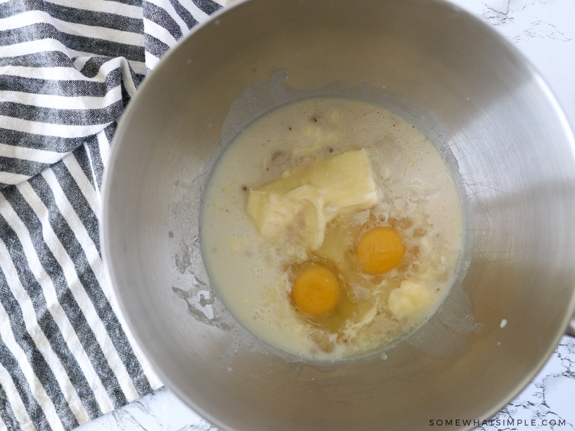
> Is the raw egg at (379, 250) small enough across to fit a 2 cm opening? True or false?
False
> real length of the pat of butter at (313, 196) (centimeters)?
9.0
> Could you estimate how far the raw egg at (379, 250) is from the camera (centimeters)?
45.0
> I'm wondering how far the pat of butter at (313, 196) is from the raw egg at (379, 250). (Unit: centimeters)
6.0
